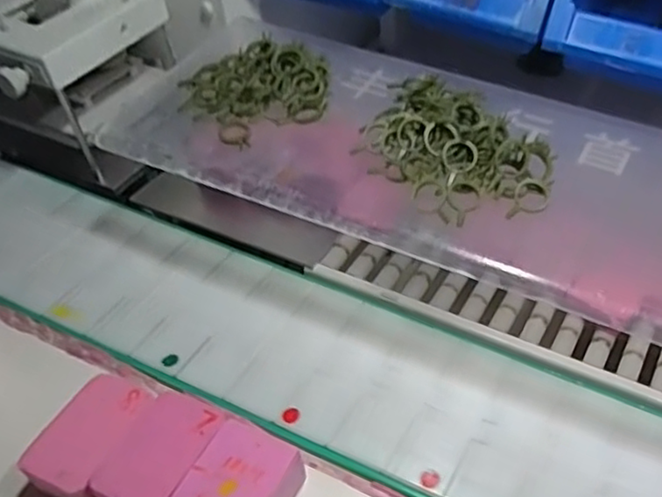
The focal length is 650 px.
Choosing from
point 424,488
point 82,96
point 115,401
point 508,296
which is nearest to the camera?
point 424,488

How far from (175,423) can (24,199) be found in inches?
11.39

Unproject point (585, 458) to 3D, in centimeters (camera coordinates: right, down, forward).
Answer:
(15.2, 12.5, 35.5)

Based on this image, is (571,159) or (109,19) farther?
(109,19)

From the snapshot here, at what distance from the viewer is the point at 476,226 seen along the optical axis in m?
0.435

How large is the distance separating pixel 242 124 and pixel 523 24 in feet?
0.661

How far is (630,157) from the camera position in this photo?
1.318 ft

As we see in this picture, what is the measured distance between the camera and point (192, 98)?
47.9cm

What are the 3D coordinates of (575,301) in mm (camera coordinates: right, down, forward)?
(177, 38, 447)

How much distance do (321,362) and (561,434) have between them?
160mm

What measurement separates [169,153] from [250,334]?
12.6 centimetres

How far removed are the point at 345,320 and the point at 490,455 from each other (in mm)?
141

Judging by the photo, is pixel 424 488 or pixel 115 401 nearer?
pixel 424 488

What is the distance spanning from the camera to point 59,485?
1.147ft

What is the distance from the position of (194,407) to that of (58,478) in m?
0.077

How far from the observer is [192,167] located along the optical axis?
436 millimetres

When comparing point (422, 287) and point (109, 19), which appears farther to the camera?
point (109, 19)

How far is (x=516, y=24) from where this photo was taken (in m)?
0.461

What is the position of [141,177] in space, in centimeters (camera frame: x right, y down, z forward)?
(-15.7, -5.5, 60.0)

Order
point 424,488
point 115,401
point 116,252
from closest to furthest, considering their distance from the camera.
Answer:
point 424,488 → point 115,401 → point 116,252

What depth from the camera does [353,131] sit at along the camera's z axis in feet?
1.459

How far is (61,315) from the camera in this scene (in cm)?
47.0

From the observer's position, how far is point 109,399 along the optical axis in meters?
0.388
